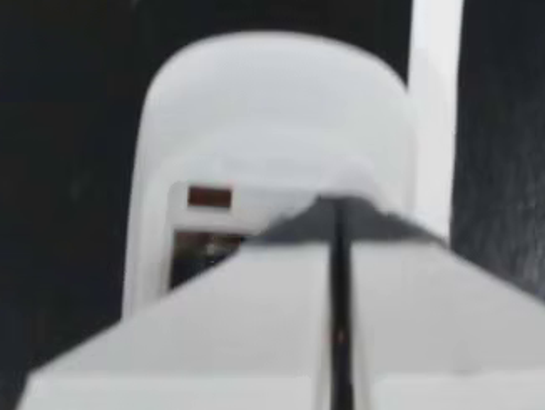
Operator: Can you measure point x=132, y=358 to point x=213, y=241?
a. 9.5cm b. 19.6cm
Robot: a
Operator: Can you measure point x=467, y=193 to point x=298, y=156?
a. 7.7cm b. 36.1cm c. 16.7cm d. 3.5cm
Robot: d
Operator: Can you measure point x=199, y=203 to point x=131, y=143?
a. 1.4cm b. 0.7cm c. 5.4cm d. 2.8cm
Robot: d
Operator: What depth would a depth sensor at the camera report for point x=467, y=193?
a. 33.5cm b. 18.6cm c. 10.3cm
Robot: b
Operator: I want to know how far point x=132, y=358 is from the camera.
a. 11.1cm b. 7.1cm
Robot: b
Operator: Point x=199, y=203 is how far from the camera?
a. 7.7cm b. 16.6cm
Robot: b
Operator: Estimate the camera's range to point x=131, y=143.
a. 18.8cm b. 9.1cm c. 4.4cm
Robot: a
